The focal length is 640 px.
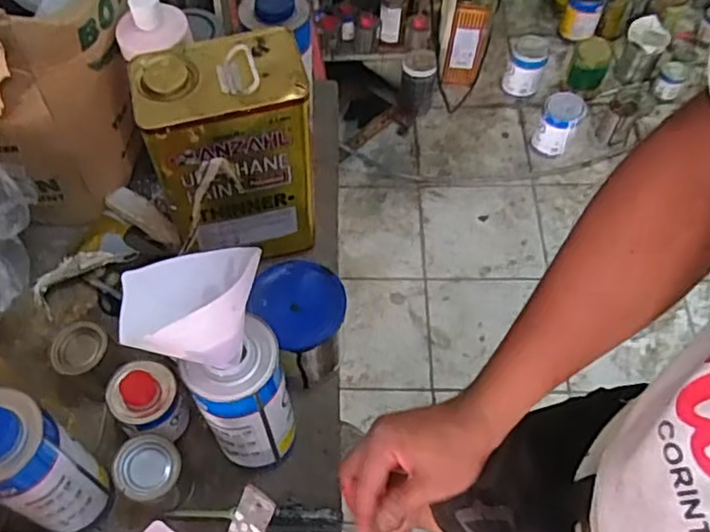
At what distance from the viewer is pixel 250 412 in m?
0.53

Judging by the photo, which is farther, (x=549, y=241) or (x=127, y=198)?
(x=549, y=241)

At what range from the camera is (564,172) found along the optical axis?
1.85 m

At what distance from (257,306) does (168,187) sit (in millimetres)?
156

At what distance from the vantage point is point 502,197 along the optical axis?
179.7 centimetres

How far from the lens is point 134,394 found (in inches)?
24.21

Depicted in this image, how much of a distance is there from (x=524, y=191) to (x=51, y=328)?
1.36 m

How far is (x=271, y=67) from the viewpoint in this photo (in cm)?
64.2

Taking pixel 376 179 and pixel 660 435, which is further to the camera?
pixel 376 179

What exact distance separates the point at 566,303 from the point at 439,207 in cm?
131.4

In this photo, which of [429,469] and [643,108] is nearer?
[429,469]

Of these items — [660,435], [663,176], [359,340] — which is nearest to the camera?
[660,435]

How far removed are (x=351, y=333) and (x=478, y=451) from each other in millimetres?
1042

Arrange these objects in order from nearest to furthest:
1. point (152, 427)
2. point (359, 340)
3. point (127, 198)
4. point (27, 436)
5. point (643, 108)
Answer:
point (27, 436) → point (152, 427) → point (127, 198) → point (359, 340) → point (643, 108)

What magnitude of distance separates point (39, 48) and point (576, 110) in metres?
1.52

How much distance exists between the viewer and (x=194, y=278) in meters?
0.52

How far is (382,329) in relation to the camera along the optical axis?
5.055 ft

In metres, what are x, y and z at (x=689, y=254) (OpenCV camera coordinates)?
(0.213, -0.004, 0.445)

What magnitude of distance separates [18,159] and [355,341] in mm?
944

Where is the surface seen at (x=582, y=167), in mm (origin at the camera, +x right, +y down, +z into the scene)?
(604, -254, 1859)

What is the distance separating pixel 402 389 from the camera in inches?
56.17

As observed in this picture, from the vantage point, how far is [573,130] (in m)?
1.86

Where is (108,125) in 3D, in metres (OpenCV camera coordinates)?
(-0.305, -0.171, 0.780)
